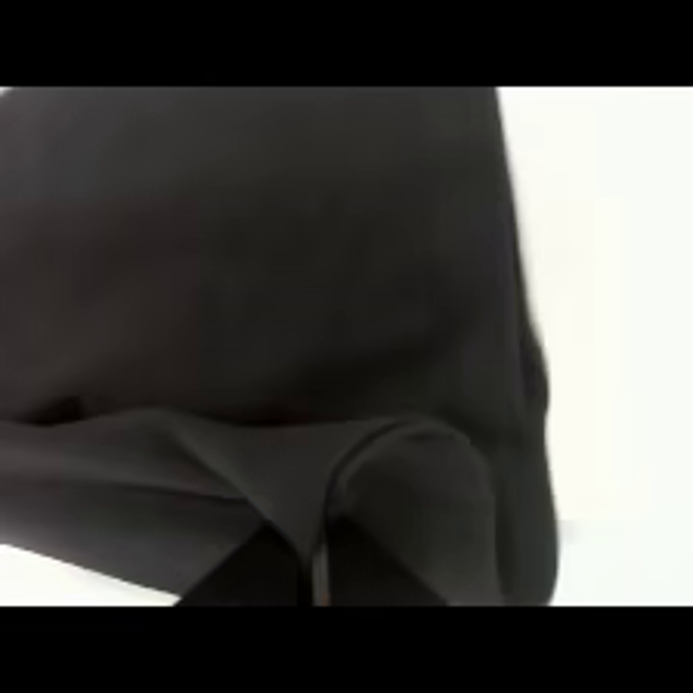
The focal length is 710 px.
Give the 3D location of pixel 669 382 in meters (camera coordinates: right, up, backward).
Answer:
(0.093, 0.001, -0.180)

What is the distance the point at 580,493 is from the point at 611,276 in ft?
0.205

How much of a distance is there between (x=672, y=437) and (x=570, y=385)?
28 millimetres

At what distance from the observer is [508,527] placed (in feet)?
0.693

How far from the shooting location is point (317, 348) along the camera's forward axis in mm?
216

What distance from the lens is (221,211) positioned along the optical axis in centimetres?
22.1

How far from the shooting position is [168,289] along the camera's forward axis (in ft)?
0.760

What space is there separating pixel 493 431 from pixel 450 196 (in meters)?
0.068

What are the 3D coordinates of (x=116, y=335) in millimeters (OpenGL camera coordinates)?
(-63, 17, -241)

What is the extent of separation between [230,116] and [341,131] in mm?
36

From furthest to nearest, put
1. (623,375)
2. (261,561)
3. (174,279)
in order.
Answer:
(174,279)
(623,375)
(261,561)

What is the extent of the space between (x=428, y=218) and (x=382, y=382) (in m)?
0.049

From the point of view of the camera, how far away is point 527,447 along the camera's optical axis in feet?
0.672

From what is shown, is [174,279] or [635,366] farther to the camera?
[174,279]

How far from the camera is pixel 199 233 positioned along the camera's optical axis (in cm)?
22.5

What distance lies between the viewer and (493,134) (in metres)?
0.189

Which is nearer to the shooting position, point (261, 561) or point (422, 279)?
point (261, 561)

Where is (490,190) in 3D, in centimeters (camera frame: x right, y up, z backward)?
(5.1, 5.3, -19.2)

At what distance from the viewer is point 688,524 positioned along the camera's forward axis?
0.614 ft

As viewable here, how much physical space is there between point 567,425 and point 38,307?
180mm

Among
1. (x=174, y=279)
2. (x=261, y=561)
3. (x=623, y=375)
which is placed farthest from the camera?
(x=174, y=279)

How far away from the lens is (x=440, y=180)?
0.197 meters
